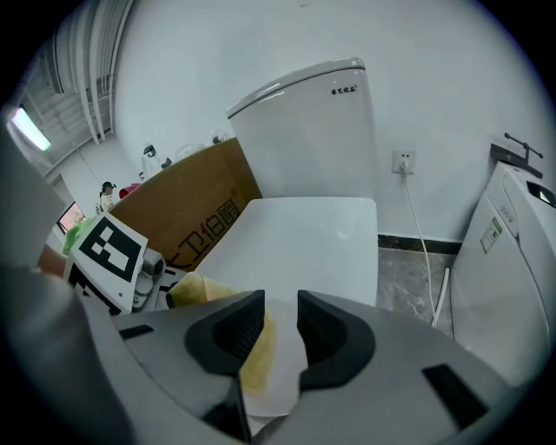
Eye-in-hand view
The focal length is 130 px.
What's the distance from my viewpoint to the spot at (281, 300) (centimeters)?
approx. 19.0 cm
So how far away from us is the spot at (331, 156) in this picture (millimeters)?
approx. 268 mm
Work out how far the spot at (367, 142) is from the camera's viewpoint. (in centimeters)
approx. 21.2 cm
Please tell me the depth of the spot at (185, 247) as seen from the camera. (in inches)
approx. 13.8 in
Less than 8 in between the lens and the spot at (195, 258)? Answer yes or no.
no
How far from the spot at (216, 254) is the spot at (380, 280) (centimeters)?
approx. 67.8 cm
